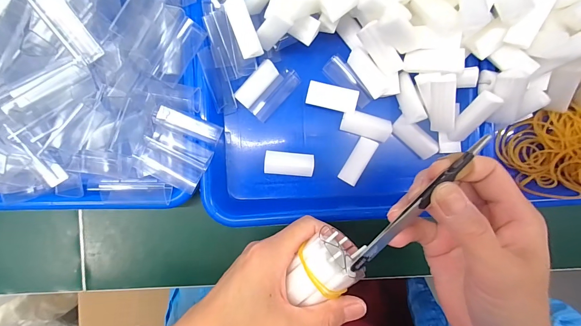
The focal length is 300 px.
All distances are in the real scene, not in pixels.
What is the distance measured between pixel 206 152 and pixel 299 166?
0.085 metres

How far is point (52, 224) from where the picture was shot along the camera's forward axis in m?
0.284

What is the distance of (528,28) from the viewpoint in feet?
0.727

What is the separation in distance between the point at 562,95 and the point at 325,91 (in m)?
0.207

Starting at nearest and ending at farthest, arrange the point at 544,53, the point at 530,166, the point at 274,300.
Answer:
the point at 274,300 < the point at 544,53 < the point at 530,166

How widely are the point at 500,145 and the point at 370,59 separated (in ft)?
0.513

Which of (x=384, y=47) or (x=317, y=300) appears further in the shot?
(x=384, y=47)

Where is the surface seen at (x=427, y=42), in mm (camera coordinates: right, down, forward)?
(115, -101, 248)

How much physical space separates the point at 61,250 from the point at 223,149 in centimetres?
18.7

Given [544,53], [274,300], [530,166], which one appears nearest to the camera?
[274,300]

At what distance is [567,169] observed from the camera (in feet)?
0.902

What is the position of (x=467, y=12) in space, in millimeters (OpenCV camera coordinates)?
(125, -106, 209)

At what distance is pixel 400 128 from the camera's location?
0.902 feet

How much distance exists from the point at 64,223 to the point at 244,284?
8.11 inches

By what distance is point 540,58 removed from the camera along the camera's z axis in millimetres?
224

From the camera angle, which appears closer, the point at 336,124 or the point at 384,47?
the point at 384,47

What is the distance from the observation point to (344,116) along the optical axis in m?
0.275

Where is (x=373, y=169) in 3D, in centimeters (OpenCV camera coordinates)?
(7.9, 0.7, 28.1)

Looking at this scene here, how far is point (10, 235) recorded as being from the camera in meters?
0.289

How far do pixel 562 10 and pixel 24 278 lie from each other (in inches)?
20.53

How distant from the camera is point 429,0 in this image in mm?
231

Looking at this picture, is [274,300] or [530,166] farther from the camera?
[530,166]

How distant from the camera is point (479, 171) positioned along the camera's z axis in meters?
0.192
